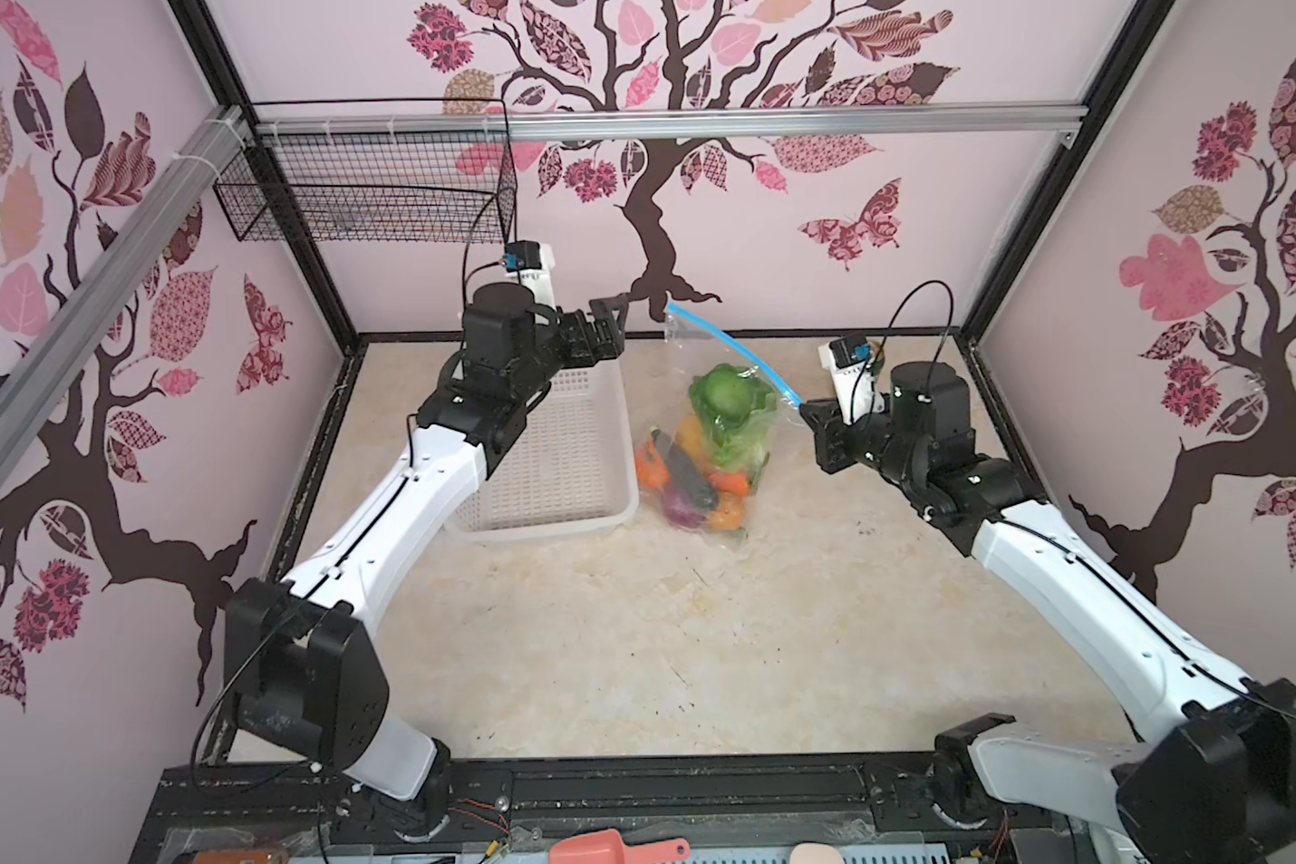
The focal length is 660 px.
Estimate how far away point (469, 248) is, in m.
0.560
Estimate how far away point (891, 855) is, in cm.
72.5
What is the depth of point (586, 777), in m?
0.789
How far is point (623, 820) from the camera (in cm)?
75.1
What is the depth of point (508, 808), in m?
0.755
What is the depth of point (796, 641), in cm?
87.8
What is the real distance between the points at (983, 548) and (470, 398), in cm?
46.2
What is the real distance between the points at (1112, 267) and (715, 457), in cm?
61.2
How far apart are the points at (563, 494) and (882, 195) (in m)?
0.709
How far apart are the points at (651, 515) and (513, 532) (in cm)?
21.7
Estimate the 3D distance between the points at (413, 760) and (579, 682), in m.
0.263
